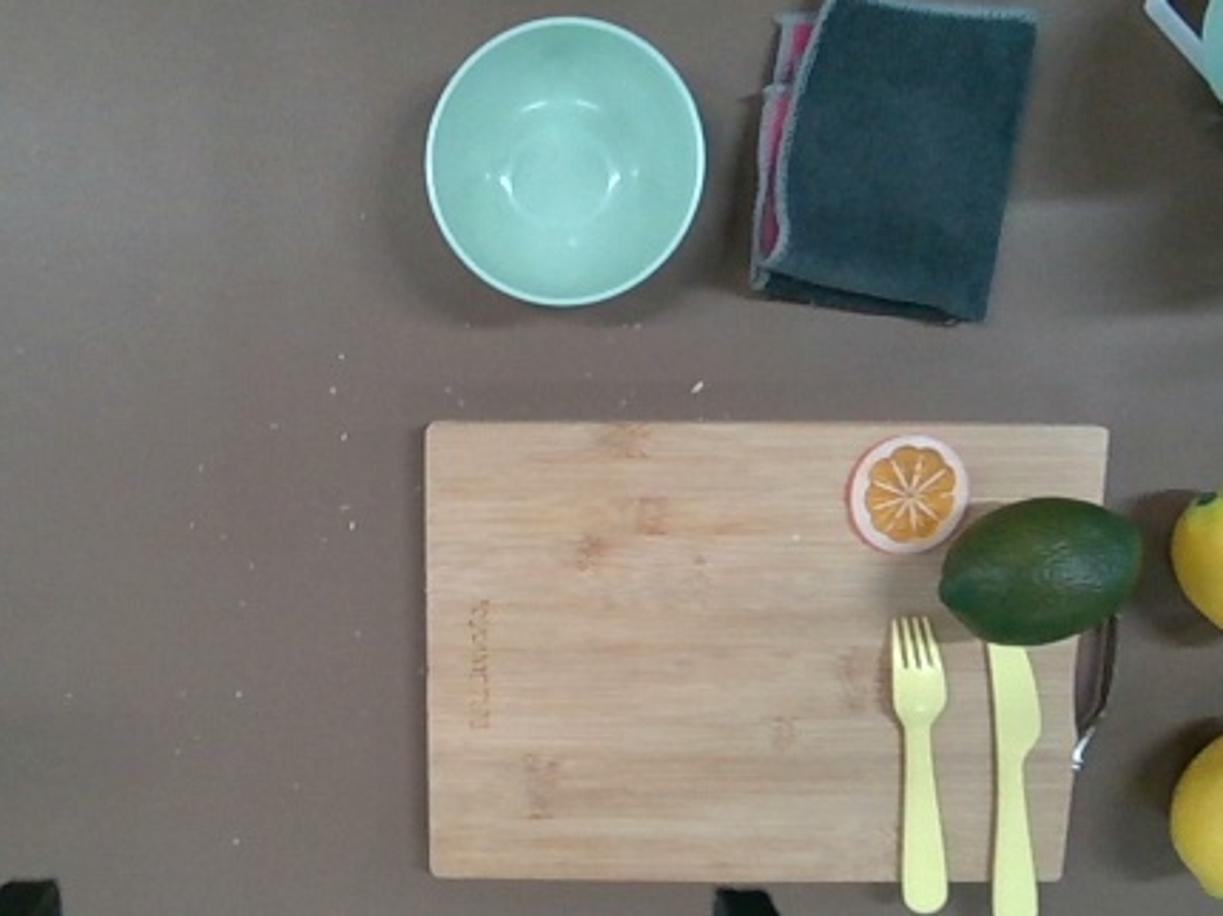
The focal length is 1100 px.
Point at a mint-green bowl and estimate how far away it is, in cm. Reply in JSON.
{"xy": [567, 137], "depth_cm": 50.6}
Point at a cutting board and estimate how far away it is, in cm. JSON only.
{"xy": [664, 607], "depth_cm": 54.5}
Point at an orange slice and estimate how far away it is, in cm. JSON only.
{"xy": [908, 487], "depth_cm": 52.6}
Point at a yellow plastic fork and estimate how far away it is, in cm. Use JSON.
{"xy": [922, 692], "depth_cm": 53.7}
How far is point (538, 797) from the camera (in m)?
0.565
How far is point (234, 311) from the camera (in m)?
0.541
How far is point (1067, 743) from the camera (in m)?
0.551
